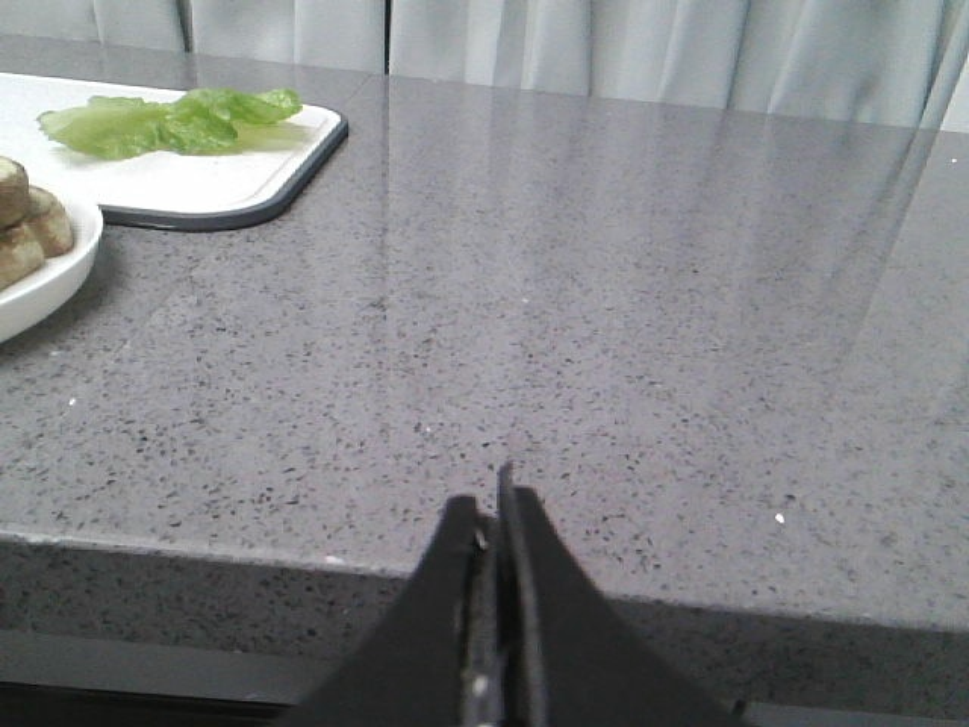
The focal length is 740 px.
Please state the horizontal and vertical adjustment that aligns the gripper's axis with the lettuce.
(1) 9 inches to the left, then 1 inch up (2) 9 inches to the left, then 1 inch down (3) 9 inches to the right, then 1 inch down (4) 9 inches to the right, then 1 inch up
(1)
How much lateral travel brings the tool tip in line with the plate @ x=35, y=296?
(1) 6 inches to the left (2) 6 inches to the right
(1)
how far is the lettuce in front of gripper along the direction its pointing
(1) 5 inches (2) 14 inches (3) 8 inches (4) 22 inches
(2)
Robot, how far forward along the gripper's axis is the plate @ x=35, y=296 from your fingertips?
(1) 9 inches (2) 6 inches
(2)
